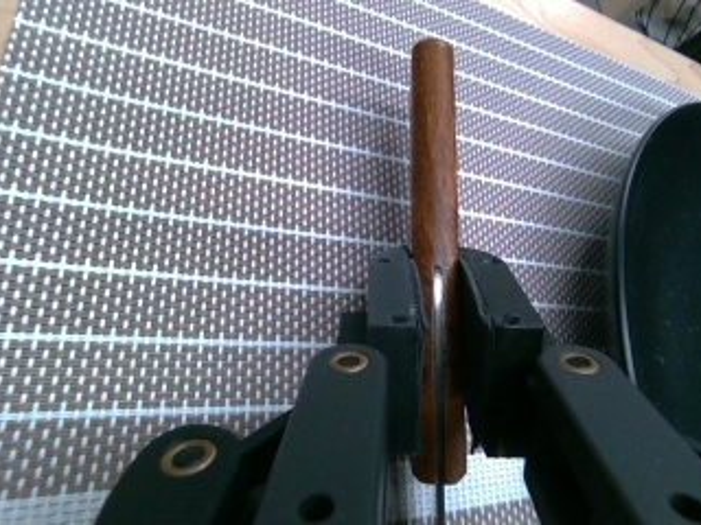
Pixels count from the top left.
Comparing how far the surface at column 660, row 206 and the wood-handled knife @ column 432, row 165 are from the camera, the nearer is the wood-handled knife @ column 432, row 165.
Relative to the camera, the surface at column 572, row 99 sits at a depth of 17.3 cm.
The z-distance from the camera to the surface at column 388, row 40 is 14.3 cm.
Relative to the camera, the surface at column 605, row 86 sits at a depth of 18.6 cm.
